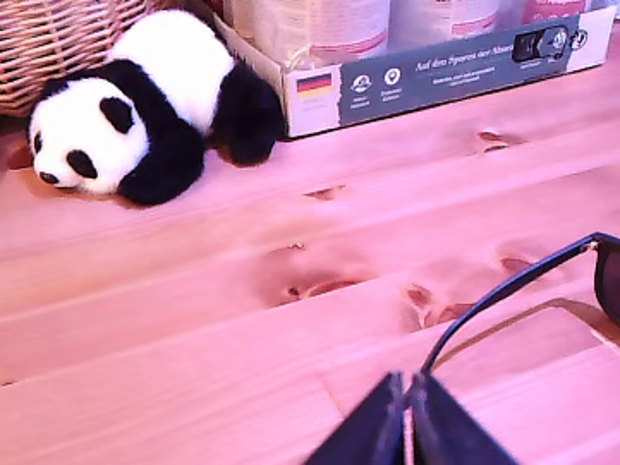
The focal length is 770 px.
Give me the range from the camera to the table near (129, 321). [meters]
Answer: 0.374 m.
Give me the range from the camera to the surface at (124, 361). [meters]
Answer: 0.357 m.
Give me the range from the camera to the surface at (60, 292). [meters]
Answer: 0.389 m.
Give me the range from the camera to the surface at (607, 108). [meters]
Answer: 0.545 m.
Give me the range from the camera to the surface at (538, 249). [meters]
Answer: 0.421 m.
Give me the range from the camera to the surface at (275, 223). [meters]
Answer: 0.433 m.
